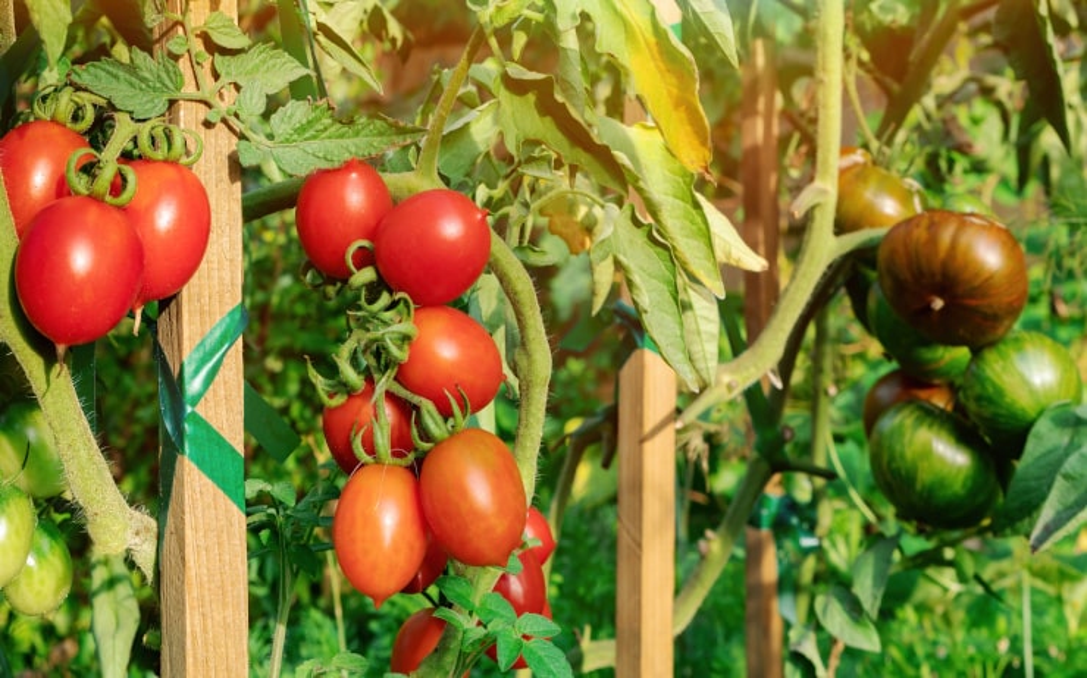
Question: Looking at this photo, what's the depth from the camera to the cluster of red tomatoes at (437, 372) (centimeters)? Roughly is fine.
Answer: The camera is 79 centimeters from the cluster of red tomatoes at (437, 372).

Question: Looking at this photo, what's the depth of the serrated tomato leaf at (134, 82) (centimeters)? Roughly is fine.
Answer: The camera is 77 centimeters from the serrated tomato leaf at (134, 82).

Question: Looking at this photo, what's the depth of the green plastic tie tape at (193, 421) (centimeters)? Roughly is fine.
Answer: The camera is 79 centimeters from the green plastic tie tape at (193, 421).

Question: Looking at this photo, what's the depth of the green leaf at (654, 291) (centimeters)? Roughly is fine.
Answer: The camera is 81 centimeters from the green leaf at (654, 291).

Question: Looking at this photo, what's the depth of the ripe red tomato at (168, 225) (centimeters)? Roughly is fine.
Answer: The camera is 75 centimeters from the ripe red tomato at (168, 225).

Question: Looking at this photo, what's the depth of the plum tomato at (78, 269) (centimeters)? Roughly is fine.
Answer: The camera is 71 centimeters from the plum tomato at (78, 269).

